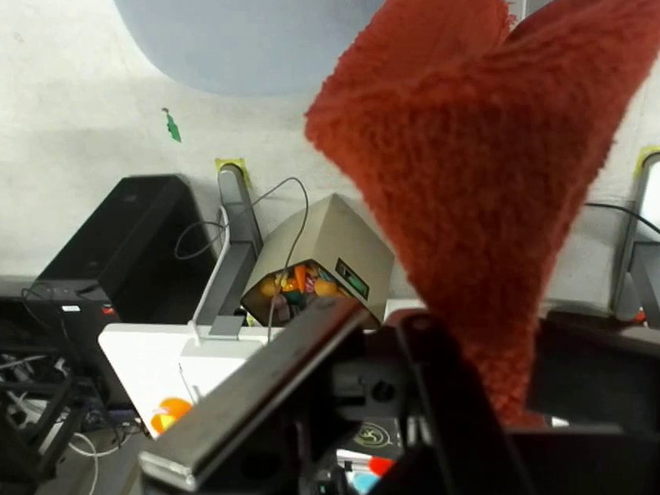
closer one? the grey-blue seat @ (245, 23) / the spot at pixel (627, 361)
spot at pixel (627, 361)

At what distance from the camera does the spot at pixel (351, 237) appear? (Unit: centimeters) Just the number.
152.2

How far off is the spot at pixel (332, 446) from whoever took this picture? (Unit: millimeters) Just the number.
114

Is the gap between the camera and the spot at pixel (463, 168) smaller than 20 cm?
yep

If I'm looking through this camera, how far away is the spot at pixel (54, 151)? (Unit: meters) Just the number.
1.662

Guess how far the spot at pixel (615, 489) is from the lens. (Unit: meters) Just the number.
0.079

